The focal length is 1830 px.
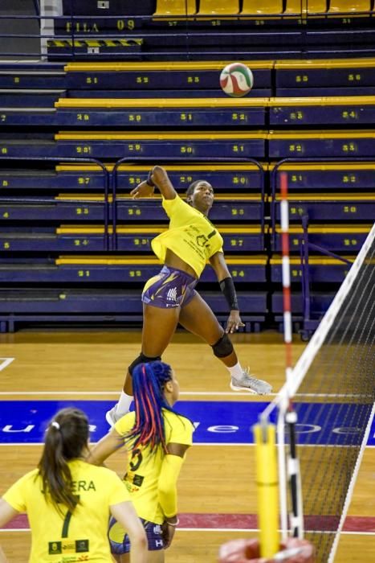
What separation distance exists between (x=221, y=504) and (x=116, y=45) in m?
17.3

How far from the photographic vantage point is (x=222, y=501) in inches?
529

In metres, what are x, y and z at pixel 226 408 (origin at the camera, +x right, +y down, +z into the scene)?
(0.39, 1.28, 18.39)

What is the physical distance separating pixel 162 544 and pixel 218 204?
59.1 feet

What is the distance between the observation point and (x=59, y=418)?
7.37 meters

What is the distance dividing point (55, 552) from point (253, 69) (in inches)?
826

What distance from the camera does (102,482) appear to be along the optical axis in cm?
741

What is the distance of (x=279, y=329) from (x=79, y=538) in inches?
744

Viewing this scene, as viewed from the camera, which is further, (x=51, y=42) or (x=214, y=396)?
(x=51, y=42)

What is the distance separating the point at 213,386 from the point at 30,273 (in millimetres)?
7045

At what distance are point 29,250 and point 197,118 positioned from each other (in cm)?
320

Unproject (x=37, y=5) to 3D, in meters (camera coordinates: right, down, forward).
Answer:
(-2.48, -4.56, 30.27)

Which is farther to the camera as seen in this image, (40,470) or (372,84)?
(372,84)

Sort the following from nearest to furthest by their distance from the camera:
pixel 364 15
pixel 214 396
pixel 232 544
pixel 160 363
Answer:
1. pixel 232 544
2. pixel 160 363
3. pixel 214 396
4. pixel 364 15

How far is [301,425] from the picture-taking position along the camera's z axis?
16307 mm

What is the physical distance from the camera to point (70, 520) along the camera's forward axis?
735 centimetres

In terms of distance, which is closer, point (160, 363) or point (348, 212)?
point (160, 363)

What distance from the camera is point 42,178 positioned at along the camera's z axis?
27275 millimetres

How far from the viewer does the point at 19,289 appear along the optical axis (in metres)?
27.1

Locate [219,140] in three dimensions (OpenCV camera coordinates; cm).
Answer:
(48, -210, 2732)

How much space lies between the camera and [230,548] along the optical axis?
539 cm

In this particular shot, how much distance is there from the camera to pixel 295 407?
604 inches

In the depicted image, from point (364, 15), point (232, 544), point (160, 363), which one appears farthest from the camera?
point (364, 15)
